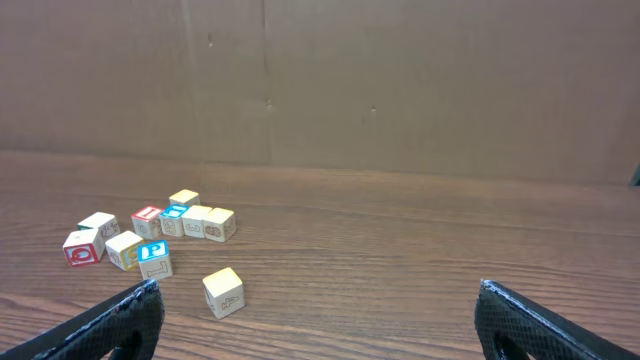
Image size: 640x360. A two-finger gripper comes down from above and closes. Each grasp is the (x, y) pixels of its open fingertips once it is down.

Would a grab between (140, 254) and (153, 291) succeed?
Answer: No

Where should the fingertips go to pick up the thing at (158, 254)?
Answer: [[131, 274], [181, 259]]

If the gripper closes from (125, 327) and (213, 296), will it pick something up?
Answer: No

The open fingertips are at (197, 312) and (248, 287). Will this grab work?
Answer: Yes

